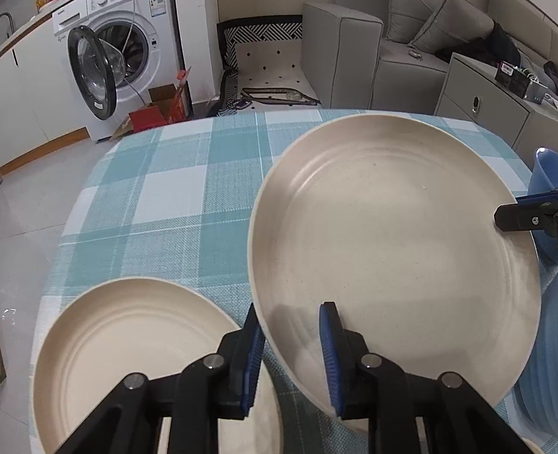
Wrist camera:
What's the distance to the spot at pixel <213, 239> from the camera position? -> The camera is 22.6 cm from the spot at pixel <213, 239>.
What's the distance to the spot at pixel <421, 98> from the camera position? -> The camera is 102.9 cm from the spot at pixel <421, 98>.
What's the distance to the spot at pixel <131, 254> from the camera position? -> The camera is 21.8 cm from the spot at pixel <131, 254>.
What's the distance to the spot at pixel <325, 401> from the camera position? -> The camera is 9.4 cm from the spot at pixel <325, 401>.
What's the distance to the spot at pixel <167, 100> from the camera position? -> The camera is 102.3 cm from the spot at pixel <167, 100>.
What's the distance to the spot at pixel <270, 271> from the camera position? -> The camera is 12.9 cm from the spot at pixel <270, 271>.
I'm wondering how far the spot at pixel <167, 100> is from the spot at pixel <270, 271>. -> Somewhere around 117.9 cm.
